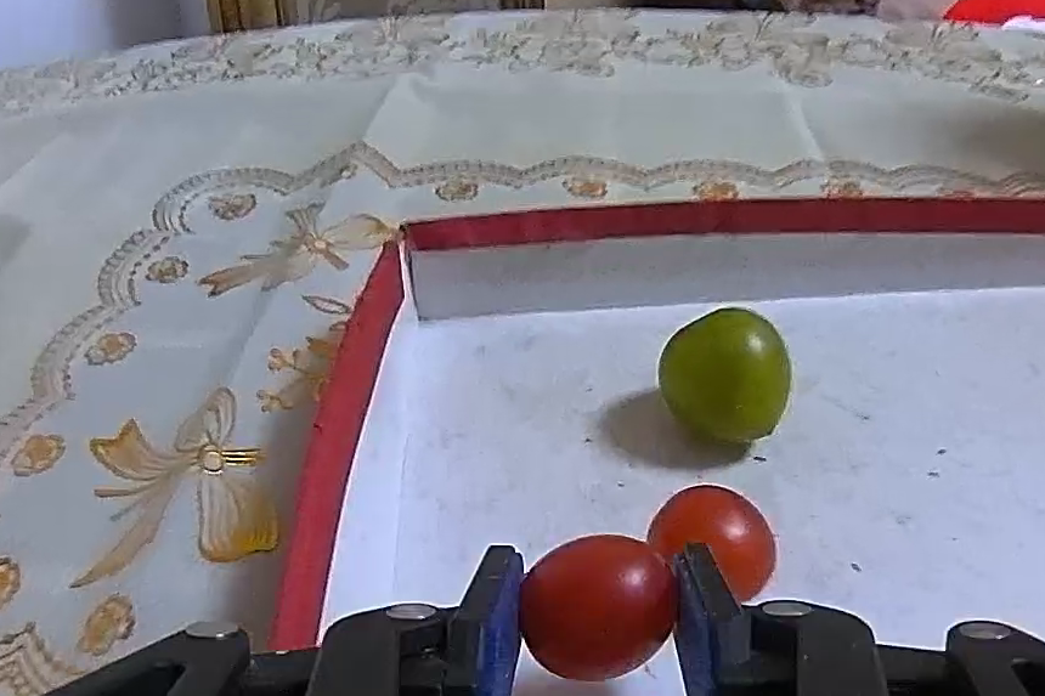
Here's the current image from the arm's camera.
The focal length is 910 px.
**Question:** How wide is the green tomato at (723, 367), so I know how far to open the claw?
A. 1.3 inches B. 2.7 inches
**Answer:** A.

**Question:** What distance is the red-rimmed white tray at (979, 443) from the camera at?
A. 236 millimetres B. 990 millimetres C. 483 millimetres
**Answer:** A.

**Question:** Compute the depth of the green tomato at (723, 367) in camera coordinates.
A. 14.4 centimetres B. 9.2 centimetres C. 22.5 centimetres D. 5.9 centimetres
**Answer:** C.

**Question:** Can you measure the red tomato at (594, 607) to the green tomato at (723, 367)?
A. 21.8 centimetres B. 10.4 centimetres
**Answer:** B.

